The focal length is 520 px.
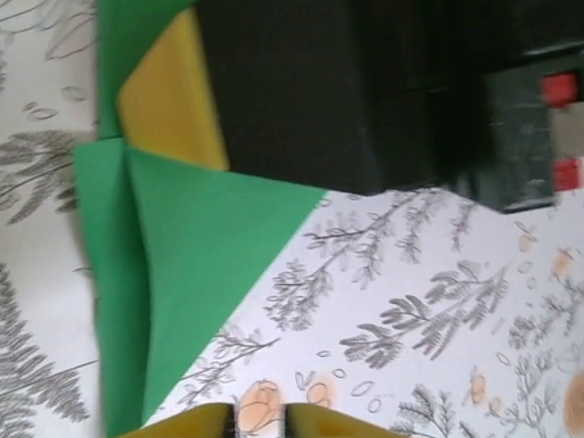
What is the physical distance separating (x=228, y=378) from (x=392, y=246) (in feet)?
0.277

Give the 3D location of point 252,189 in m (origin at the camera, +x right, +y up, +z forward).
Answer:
(-0.013, 0.009, 0.165)

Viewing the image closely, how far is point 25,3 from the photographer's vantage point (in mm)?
125

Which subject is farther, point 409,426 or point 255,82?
point 409,426

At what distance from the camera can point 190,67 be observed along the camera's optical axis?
11.0 centimetres

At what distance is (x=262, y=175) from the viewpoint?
11.2 cm

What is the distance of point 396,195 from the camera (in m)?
0.209

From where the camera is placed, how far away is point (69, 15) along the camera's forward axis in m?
0.132

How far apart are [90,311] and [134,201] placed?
33 millimetres

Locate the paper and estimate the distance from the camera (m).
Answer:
[199, 248], 0.155 m

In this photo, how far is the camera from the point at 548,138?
0.088 meters

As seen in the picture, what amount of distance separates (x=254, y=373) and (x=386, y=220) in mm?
79

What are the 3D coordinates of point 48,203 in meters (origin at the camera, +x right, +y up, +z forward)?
(-0.064, 0.004, 0.131)

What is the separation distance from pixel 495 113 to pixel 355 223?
0.362 feet

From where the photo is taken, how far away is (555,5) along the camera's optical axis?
83 millimetres

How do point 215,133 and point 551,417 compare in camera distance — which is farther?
point 551,417

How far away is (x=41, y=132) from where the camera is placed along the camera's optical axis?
0.129 metres

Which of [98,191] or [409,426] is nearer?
[98,191]
